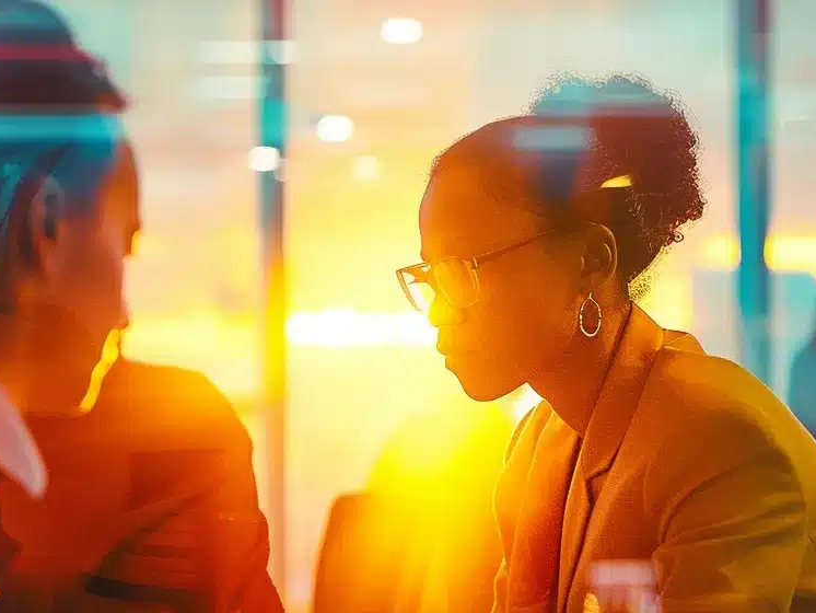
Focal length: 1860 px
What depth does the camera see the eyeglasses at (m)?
1.39
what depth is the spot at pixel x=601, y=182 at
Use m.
1.40
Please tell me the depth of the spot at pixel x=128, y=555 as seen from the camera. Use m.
1.52
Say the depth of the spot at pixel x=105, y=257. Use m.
1.50
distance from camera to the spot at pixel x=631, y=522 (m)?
1.33
